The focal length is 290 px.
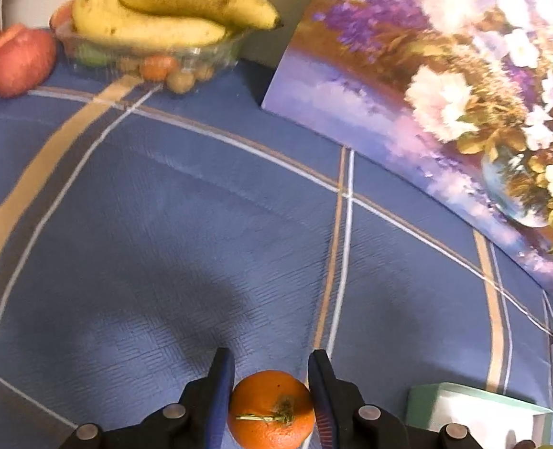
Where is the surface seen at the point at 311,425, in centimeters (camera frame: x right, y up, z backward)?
(1.5, -7.6, -9.3)

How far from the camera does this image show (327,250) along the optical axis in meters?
0.21

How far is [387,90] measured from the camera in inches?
9.53

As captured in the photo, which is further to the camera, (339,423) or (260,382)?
(260,382)

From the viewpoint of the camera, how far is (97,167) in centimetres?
17.9

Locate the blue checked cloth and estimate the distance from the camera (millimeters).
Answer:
(119, 239), 159 millimeters

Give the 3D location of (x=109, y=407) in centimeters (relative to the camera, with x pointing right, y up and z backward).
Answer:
(-8.7, -9.0, -11.1)

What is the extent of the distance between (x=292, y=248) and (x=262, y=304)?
4.6cm

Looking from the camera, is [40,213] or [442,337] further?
[442,337]

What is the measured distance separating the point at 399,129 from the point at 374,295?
169 millimetres

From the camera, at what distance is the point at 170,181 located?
0.19 metres

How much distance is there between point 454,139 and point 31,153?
15.08 inches

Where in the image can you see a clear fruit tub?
[148, 54]

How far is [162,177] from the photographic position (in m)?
0.19

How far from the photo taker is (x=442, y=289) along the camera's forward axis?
23.5cm

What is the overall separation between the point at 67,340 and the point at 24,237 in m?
0.08

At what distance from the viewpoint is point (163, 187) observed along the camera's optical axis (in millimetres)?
189

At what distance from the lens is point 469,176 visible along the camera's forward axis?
27.7 centimetres

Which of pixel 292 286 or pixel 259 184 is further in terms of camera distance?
pixel 259 184
